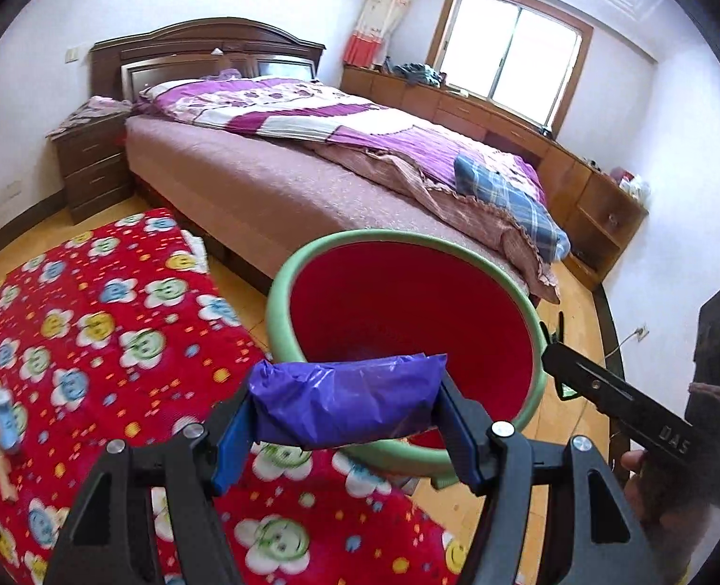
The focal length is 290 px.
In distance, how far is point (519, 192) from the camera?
0.63m

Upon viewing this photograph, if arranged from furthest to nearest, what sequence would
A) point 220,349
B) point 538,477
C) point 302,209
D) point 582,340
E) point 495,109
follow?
point 495,109
point 582,340
point 302,209
point 220,349
point 538,477

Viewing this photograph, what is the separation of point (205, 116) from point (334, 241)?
1136mm

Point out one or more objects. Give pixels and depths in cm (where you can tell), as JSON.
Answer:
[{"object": "red floral blanket", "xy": [99, 325]}, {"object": "crumpled purple plastic bag", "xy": [346, 401], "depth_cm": 9.2}, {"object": "waste bin", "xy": [284, 287], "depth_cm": 20.6}]

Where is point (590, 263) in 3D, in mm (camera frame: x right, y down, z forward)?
(1862, -242, 1797)

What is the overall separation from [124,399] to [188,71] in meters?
2.01

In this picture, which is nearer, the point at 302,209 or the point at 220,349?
the point at 220,349

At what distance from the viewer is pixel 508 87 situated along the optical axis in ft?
7.28

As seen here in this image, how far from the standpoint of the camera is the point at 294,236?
2.292 feet

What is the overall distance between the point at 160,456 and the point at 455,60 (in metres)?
3.66

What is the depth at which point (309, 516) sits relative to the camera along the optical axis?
0.12 meters

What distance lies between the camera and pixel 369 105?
5.879 ft

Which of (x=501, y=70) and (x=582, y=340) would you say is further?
(x=501, y=70)

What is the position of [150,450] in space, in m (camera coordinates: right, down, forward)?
(-0.061, 0.046, 0.059)

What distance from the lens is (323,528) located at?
0.12m

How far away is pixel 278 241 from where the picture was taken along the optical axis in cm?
73.4

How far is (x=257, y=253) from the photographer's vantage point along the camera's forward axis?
2.642 ft

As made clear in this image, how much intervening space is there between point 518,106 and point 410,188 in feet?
9.29
